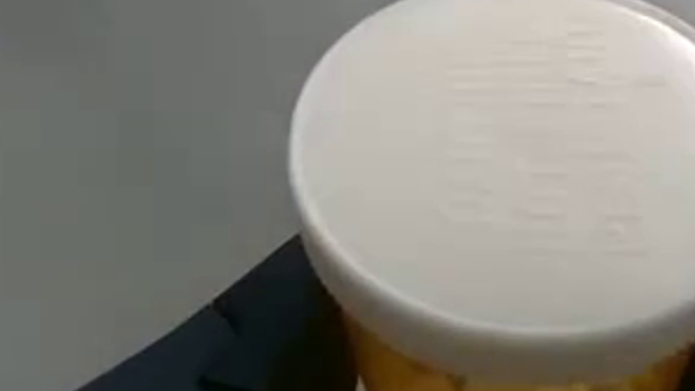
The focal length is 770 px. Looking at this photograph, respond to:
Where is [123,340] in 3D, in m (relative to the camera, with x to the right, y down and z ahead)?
(-0.057, 0.037, 0.215)

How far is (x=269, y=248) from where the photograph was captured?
0.226 metres

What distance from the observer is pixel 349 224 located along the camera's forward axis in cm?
7.1

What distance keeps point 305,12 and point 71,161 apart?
99 millimetres

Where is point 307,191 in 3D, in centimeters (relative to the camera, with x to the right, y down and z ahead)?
(-0.4, 0.0, 7.4)

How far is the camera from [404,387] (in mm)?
79

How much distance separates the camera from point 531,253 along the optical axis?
0.068 meters

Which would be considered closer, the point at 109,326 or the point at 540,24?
the point at 540,24

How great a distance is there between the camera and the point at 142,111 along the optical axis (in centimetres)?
27.1

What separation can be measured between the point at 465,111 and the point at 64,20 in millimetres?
273

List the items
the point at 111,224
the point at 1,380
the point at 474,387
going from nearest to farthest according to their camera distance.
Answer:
1. the point at 474,387
2. the point at 1,380
3. the point at 111,224

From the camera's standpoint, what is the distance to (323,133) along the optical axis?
0.253ft

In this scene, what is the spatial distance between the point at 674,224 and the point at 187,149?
0.207 meters

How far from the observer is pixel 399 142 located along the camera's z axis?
0.076 metres

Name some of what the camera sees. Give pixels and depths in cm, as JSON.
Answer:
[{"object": "cap", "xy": [531, 180], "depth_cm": 7.2}]

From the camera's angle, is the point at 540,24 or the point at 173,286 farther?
the point at 173,286

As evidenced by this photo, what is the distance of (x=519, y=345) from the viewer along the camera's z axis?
0.210 feet
